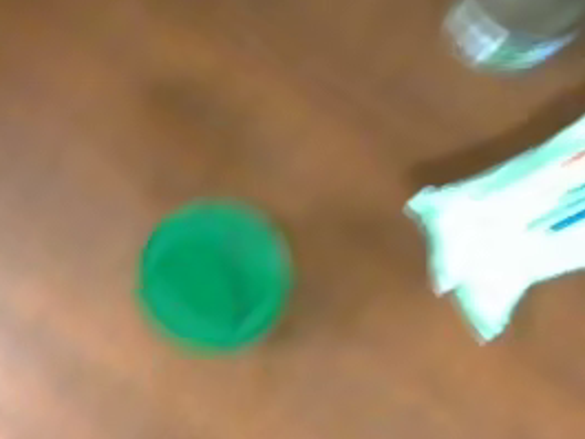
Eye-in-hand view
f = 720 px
Measured from the camera, pixel <530, 122> is 40.5 cm away.
The real-world distance between pixel <482, 7> and pixel <62, 38> is approximately 23.3 cm.
From the lens, pixel <18, 76> is about 41.2 cm away.
